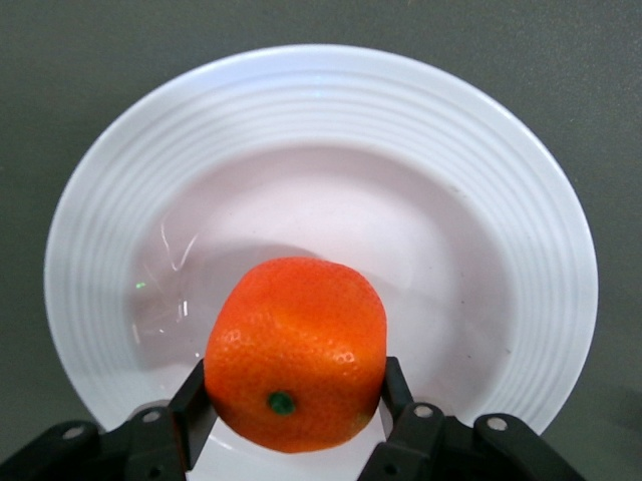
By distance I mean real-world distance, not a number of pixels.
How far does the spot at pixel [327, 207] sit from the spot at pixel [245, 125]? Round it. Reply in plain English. The straight-line distance between the spot at pixel [245, 125] and the spot at pixel [327, 207] is 5 centimetres.
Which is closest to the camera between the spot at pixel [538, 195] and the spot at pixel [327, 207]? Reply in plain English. Comparing how far the spot at pixel [538, 195] and the spot at pixel [327, 207] are from the camera, the nearer is the spot at pixel [538, 195].
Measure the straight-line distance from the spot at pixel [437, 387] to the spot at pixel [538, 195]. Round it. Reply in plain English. As the crow flies, the spot at pixel [437, 387] to the spot at pixel [538, 195] is 10 centimetres.
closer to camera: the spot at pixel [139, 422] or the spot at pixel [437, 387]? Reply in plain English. Between the spot at pixel [139, 422] and the spot at pixel [437, 387], the one more in the foreground is the spot at pixel [139, 422].
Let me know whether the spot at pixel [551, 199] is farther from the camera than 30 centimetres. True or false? false
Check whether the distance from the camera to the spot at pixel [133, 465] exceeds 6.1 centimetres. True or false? true
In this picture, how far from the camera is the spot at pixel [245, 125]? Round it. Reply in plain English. From where the picture was taken, the spot at pixel [245, 125] is about 14 centimetres away.
